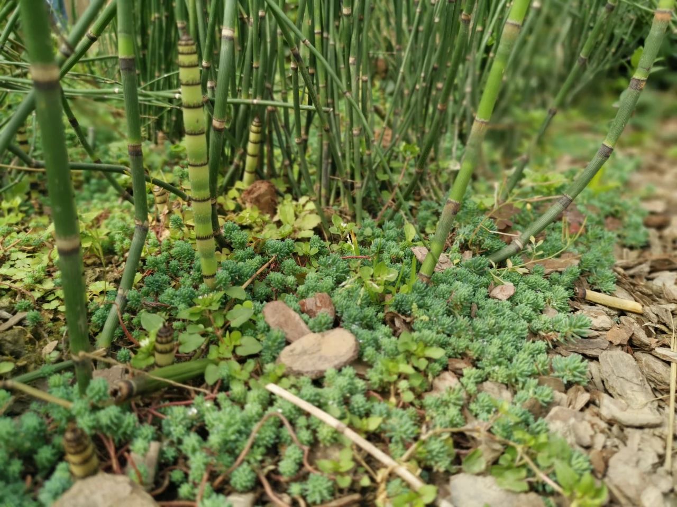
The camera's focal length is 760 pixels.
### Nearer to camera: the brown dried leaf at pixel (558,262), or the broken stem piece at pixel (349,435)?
The broken stem piece sits closer.

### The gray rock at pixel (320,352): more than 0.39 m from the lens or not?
yes

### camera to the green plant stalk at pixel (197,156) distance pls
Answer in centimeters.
The green plant stalk at pixel (197,156) sits about 52 cm away.

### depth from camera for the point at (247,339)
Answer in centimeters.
About 54 cm from the camera.

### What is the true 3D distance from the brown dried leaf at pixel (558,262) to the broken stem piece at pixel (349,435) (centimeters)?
29 cm

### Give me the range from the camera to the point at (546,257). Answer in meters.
0.67 m.

